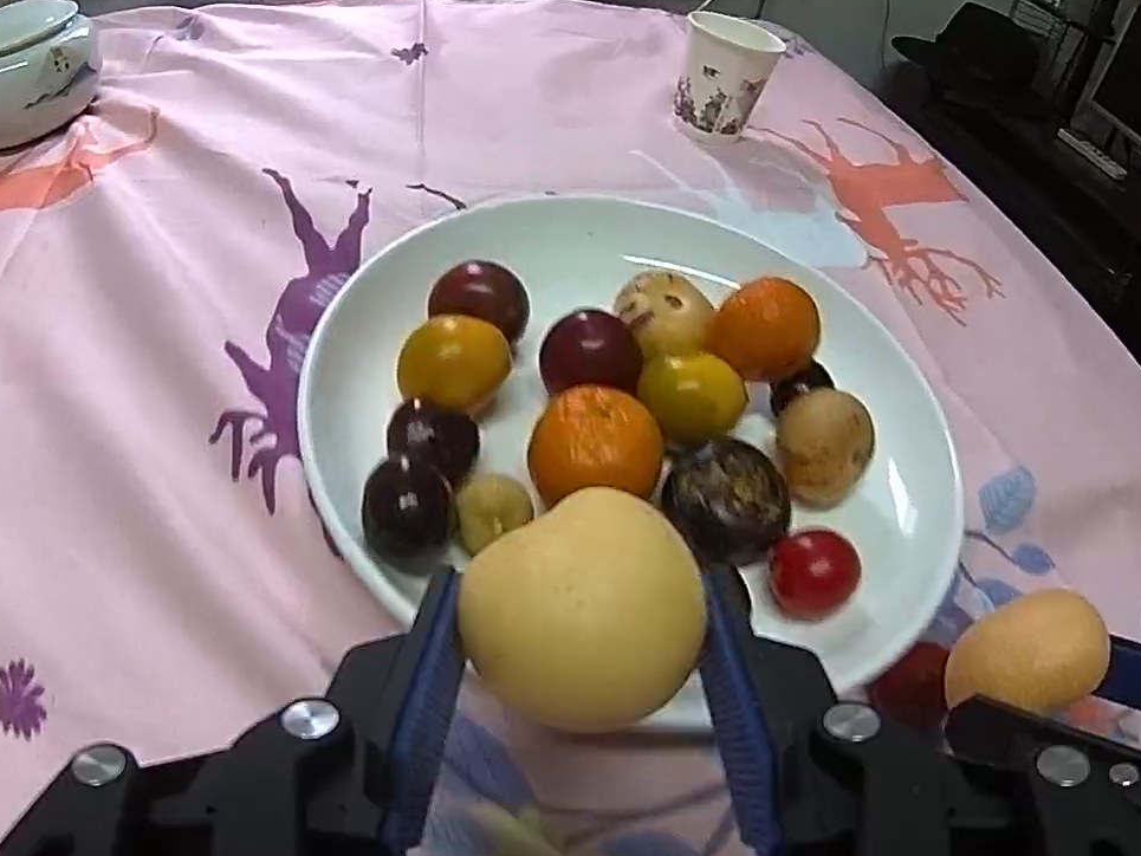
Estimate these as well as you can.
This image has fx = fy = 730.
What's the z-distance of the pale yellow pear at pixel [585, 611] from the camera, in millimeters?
Approx. 98 millimeters.
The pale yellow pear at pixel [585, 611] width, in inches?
Approx. 1.5 inches.
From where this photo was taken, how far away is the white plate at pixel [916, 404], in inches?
Approx. 11.5 inches.
